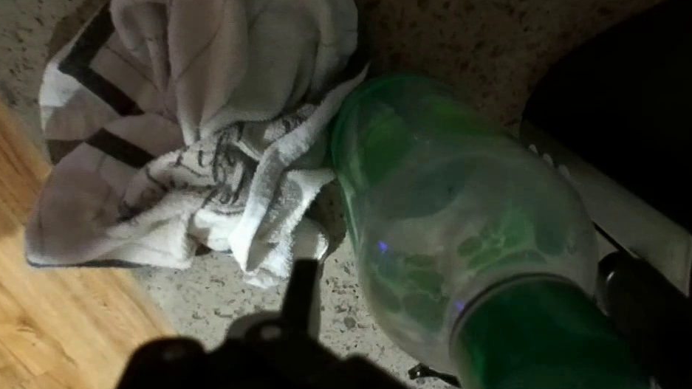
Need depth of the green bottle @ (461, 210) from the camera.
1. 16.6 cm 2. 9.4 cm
1

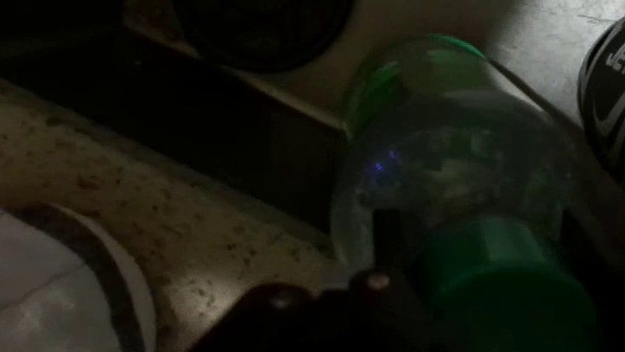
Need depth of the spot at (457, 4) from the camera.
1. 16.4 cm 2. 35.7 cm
2

